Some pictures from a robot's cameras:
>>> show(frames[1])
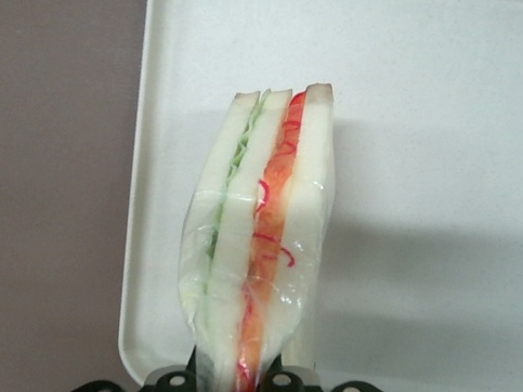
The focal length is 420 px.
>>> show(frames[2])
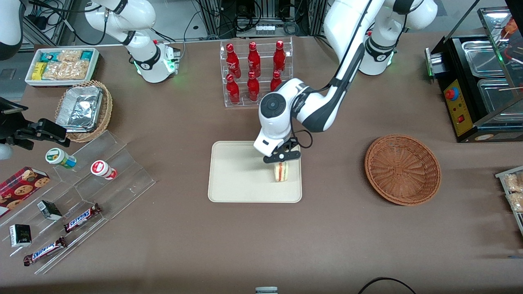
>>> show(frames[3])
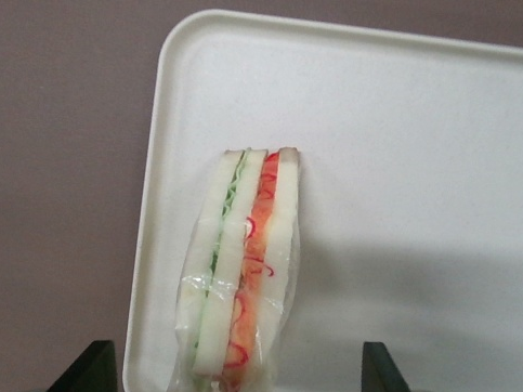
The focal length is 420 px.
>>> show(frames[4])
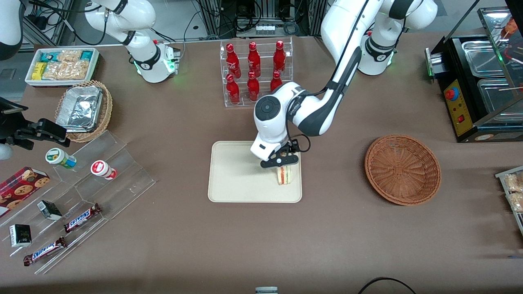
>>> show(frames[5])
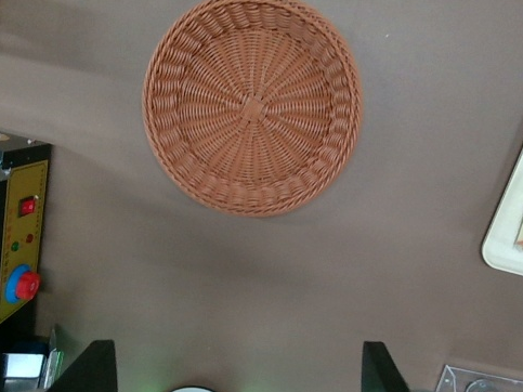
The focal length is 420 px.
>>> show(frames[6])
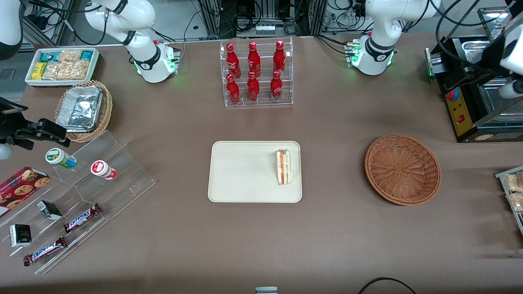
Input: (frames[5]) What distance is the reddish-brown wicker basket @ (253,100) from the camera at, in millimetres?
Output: 606mm
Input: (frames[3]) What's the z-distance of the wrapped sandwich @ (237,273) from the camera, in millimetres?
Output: 200mm
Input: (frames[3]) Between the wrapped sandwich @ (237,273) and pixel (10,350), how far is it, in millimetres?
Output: 208mm
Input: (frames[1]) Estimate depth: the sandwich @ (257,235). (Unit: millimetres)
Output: 150mm
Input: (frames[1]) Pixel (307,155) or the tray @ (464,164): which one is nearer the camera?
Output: pixel (307,155)
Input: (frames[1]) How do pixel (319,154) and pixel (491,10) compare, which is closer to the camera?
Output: pixel (319,154)
